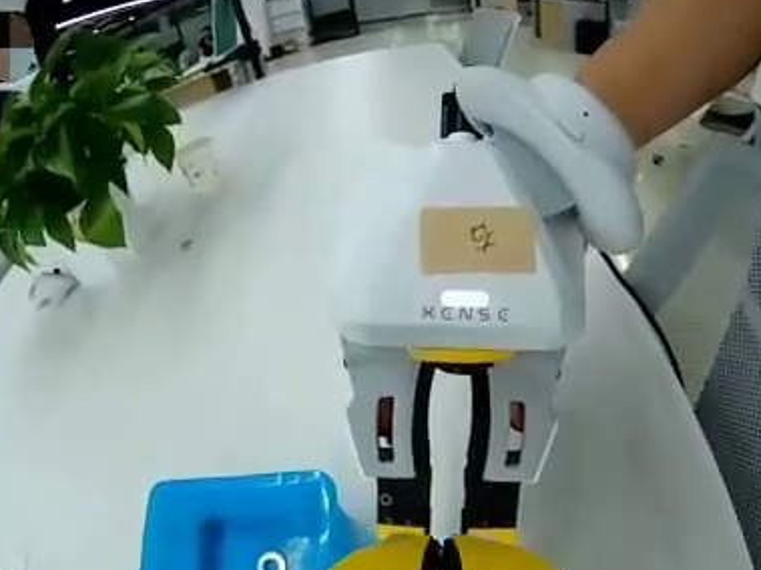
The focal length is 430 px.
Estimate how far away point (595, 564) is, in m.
0.206
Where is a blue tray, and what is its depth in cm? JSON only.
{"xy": [239, 548], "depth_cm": 22.6}
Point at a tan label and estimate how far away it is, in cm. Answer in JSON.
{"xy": [462, 237], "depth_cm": 9.0}
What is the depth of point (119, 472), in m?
0.269
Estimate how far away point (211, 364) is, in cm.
33.6
